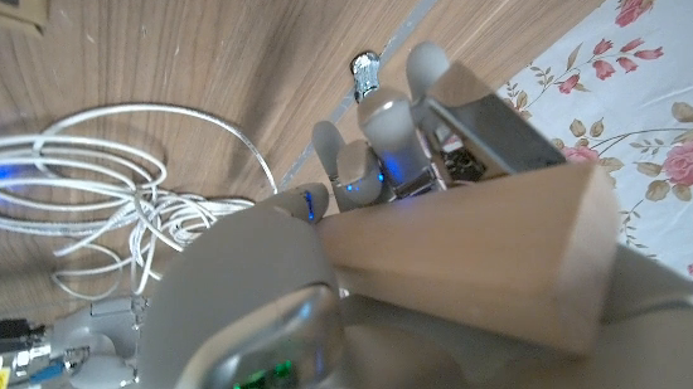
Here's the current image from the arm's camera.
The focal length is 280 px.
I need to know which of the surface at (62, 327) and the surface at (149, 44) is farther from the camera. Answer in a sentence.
My answer is the surface at (62, 327).
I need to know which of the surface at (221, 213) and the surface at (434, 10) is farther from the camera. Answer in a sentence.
My answer is the surface at (221, 213).
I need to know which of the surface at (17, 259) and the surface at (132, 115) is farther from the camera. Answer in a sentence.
My answer is the surface at (17, 259).
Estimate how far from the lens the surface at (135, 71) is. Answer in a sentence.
I'd say 0.230 m.
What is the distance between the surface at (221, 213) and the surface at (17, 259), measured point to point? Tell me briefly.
Around 0.254 m, point to point.
